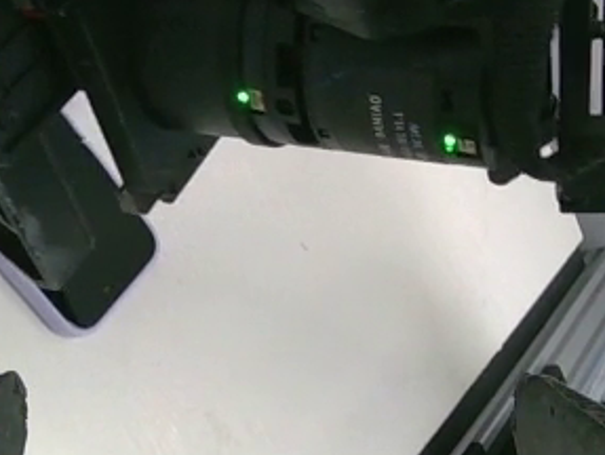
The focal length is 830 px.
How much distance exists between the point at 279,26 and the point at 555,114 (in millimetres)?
73

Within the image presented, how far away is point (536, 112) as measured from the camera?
189 mm

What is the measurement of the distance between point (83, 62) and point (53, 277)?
7.0 cm

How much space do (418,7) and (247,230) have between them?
30.8 cm

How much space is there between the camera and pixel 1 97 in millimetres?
218

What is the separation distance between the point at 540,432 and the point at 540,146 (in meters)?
0.084

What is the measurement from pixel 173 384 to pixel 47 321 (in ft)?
0.258

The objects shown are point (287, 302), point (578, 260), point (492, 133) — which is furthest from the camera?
point (578, 260)

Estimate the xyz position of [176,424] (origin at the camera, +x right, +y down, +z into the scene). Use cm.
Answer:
(-6.4, 10.0, 41.2)

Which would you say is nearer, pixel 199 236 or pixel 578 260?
pixel 199 236

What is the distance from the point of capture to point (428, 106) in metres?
0.204

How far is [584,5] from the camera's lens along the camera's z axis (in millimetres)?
181

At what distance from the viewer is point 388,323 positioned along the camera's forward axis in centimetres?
55.9

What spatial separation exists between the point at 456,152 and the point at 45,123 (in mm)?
115

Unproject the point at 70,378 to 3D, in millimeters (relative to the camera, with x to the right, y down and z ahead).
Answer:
(-107, 69, 373)

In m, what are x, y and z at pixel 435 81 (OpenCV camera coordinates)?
(0.031, -0.034, 0.200)

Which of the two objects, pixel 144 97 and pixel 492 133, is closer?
pixel 492 133

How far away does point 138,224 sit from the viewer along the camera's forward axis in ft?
1.337

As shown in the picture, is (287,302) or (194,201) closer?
(194,201)

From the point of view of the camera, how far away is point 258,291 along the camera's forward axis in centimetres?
47.4

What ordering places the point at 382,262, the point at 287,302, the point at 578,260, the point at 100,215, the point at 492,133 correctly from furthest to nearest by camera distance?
1. the point at 578,260
2. the point at 382,262
3. the point at 287,302
4. the point at 100,215
5. the point at 492,133

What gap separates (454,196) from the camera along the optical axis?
2.141 ft

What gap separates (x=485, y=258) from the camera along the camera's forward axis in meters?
0.672
